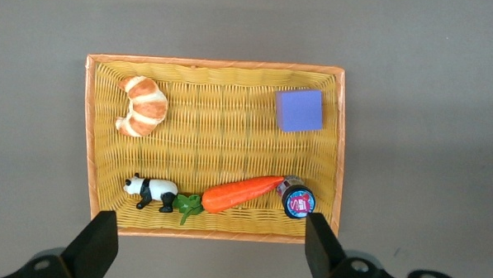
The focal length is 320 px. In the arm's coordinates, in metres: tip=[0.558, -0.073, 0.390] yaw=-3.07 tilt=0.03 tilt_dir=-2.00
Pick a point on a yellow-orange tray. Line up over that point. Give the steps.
Yellow-orange tray: pixel (100, 132)
Spot straight below the gripper: (222, 132)
Error right in the picture ~ -0.195 m
Error up in the picture ~ 0.010 m
Picture right, in the arm's axes = (cos(yaw), sin(yaw)) = (cos(-3.07), sin(-3.07)) = (-0.997, -0.072)
Picture up, in the arm's axes = (-sin(yaw), cos(yaw)) = (0.072, -0.997)
Move = error right * picture right + error up * picture up = -0.195 * (-0.997, -0.072) + 0.010 * (0.072, -0.997) = (0.195, 0.004) m
Target = tip + move = (0.558, -0.073) + (0.195, 0.004) = (0.753, -0.069) m
Distance to move = sqrt(0.195**2 + 0.004**2) = 0.195 m
Lined up before moving (within 0.02 m)? 0.195 >= 0.02, so no
